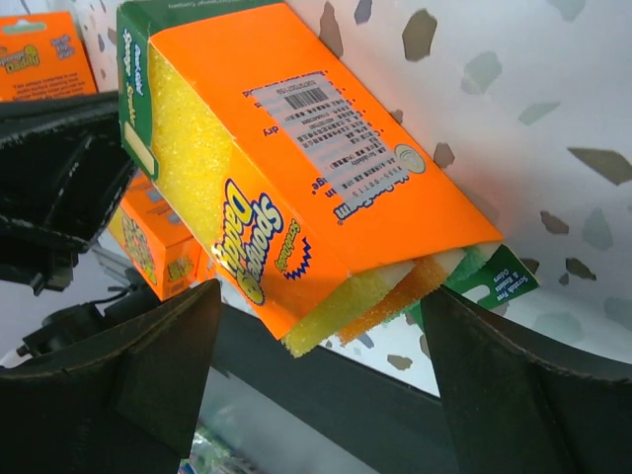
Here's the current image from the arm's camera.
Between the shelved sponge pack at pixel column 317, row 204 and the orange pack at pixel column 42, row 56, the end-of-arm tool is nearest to the shelved sponge pack.
